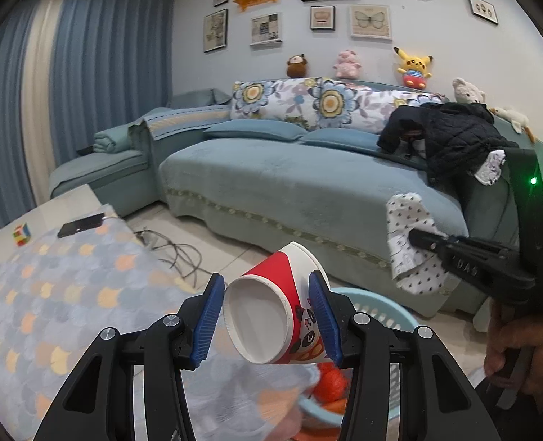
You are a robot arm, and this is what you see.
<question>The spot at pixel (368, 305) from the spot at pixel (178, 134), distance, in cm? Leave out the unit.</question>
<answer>132.5</answer>
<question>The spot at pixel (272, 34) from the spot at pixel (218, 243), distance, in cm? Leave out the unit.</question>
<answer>164.9</answer>
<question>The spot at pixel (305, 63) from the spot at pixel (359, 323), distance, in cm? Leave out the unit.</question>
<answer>172.0</answer>
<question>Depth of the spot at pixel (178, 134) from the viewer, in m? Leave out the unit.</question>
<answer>1.212</answer>
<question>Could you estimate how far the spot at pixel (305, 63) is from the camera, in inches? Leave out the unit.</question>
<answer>51.2</answer>
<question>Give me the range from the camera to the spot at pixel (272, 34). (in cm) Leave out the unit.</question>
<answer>131.1</answer>
